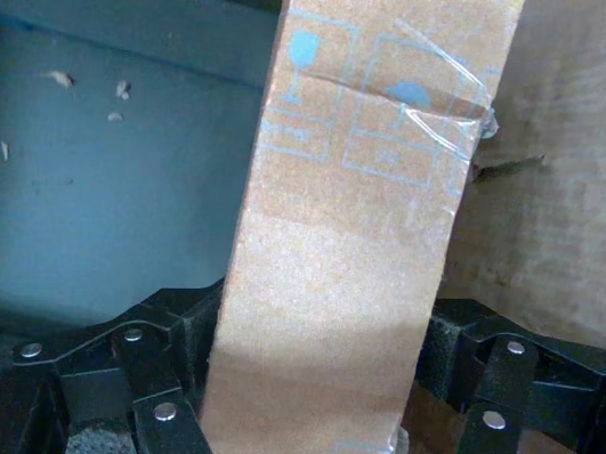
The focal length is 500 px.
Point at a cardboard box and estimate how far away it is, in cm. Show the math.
Position in the image: (393, 43)
Edge pixels: (244, 203), (446, 246)
Size in the image = sqrt((446 - 244)^2 + (246 - 203)^2) = 207 px
True size ≈ 5.0 cm
Depth = focal length * true size / size in the image = 500 * 5.0 / 207 = 12.1 cm
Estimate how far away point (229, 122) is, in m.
0.304
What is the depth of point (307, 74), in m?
0.115
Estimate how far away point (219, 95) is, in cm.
30.0
